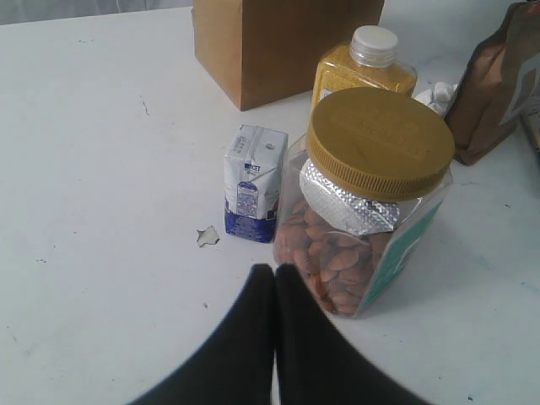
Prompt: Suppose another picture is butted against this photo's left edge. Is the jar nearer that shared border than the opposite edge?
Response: No

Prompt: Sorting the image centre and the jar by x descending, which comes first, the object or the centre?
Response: The object

